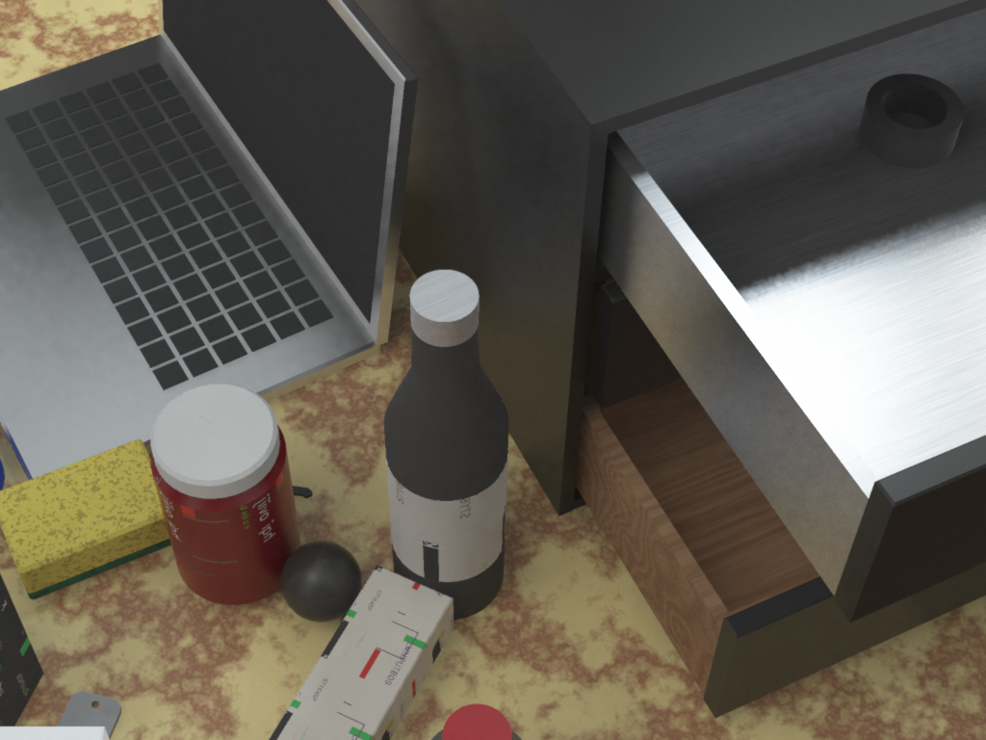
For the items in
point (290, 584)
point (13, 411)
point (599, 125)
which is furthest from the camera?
point (13, 411)

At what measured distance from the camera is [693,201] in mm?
778

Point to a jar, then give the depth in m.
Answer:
(224, 492), 0.786 m

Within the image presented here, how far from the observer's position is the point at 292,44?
935 millimetres

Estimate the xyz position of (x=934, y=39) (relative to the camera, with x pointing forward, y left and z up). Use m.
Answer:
(0.853, -0.232, 0.173)

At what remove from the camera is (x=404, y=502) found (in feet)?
2.597

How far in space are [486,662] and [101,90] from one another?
0.498 m

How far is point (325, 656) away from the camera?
2.677ft

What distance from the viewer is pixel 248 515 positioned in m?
0.803

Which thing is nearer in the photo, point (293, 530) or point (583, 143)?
point (583, 143)

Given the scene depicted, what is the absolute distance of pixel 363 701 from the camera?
0.801 metres

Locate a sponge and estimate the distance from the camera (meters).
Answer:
(83, 518), 0.868 meters

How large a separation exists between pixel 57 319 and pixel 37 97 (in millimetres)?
200

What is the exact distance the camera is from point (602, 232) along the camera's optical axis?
74.5 cm

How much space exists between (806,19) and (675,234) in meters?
0.126

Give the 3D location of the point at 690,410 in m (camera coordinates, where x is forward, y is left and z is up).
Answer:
(0.941, -0.115, -0.024)

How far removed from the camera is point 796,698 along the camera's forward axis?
2.761 feet

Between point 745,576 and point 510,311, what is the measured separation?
0.625ft

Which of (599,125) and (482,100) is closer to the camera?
(599,125)
